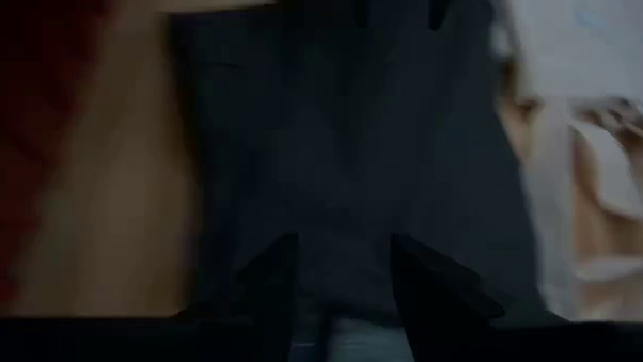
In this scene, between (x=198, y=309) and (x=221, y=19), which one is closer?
(x=198, y=309)

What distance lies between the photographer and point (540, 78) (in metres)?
0.335

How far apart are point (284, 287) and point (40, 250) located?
18.8 cm

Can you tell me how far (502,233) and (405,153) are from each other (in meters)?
0.107

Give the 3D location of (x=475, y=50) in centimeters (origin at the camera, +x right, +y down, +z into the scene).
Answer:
(14.8, -12.5, 33.5)

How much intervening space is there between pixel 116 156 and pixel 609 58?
0.464 m

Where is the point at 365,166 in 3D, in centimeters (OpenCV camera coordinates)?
(3.2, -1.1, 25.0)

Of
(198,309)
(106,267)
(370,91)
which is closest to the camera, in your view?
(198,309)

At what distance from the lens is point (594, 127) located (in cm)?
35.5

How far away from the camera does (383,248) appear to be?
239 mm

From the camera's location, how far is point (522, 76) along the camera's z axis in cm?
34.4

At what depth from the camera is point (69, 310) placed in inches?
7.36

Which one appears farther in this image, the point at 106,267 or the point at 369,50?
the point at 369,50

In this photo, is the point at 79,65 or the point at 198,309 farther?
the point at 79,65

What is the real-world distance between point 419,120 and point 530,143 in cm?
14.0

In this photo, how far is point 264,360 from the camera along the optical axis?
61 millimetres

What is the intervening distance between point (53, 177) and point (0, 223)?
0.035 metres

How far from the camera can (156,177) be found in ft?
0.708

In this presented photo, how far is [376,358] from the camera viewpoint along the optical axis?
0.685 ft

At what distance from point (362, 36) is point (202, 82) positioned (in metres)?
0.133

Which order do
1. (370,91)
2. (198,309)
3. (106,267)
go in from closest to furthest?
(198,309)
(106,267)
(370,91)

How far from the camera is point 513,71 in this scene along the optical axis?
352 mm

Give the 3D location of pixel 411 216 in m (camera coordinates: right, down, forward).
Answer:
(0.066, 0.026, 0.255)
